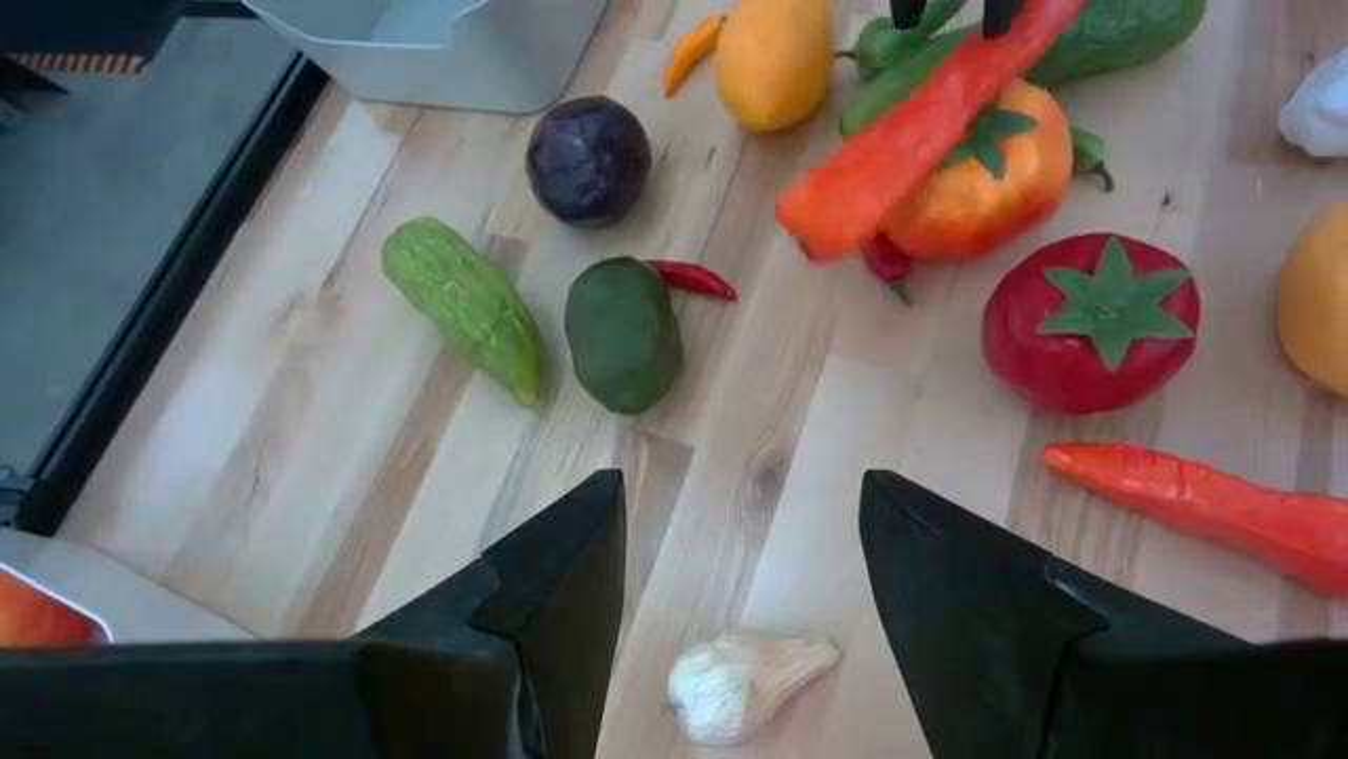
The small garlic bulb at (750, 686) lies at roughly 24.1 centimetres from the camera.
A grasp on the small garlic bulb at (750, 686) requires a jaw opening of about 3.1 centimetres.
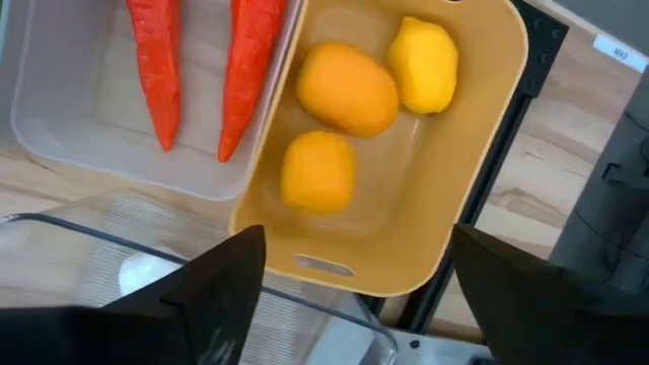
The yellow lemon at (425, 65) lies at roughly 22.9 centimetres from the camera.
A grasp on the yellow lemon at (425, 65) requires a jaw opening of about 4.7 centimetres.
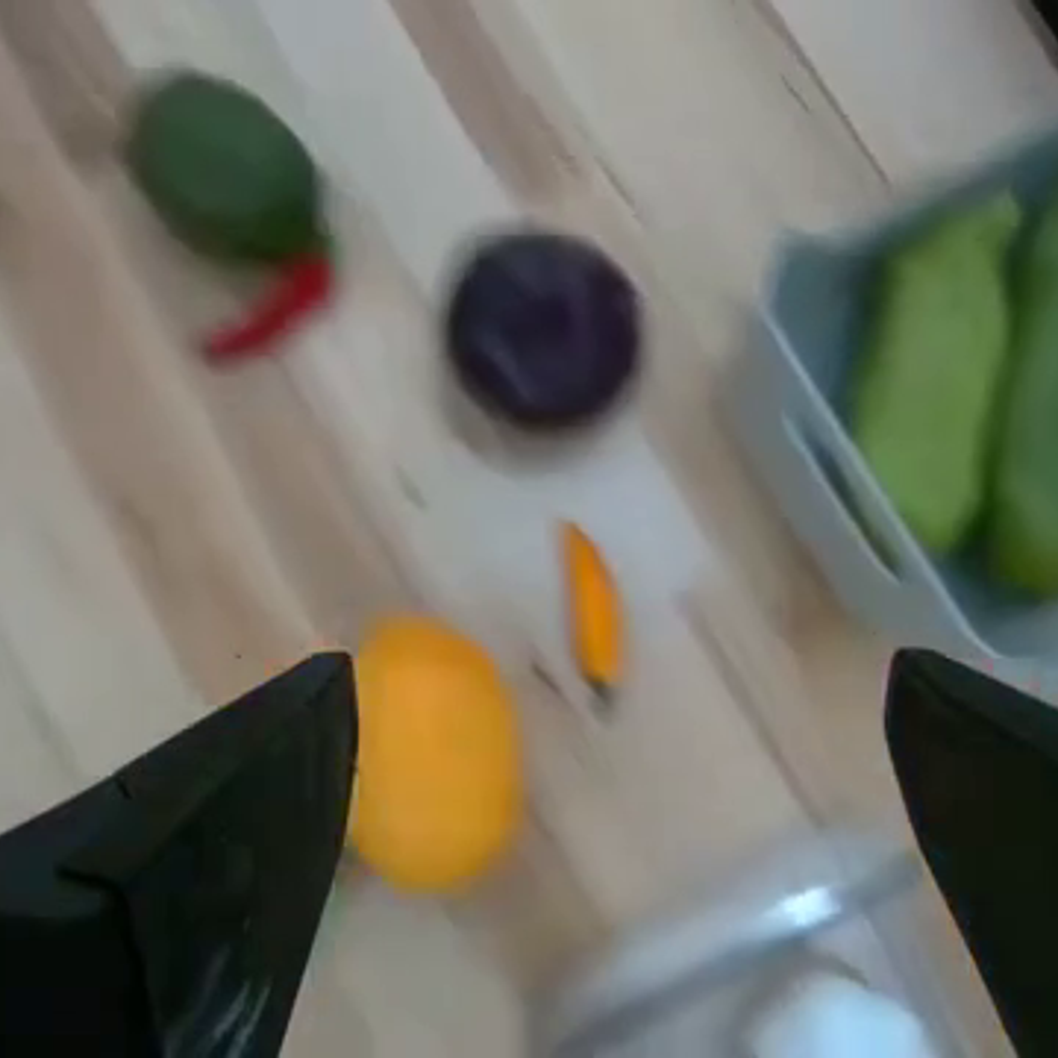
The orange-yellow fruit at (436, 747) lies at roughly 26.2 centimetres from the camera.
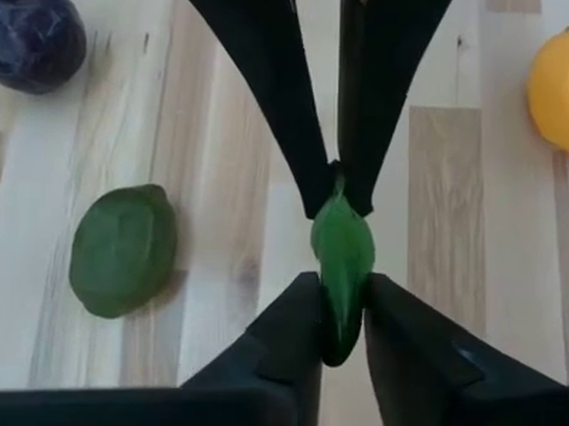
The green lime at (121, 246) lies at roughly 24.2 centimetres from the camera.
